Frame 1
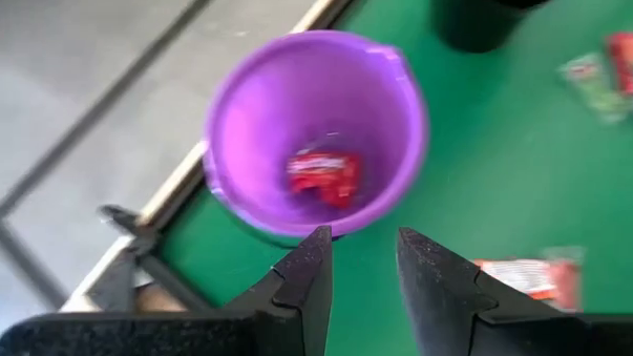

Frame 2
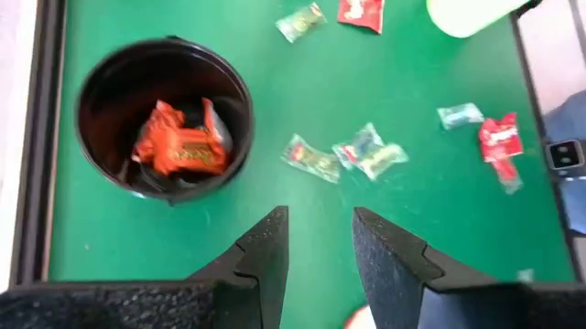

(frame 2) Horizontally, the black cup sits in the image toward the left.
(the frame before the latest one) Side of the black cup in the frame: right.
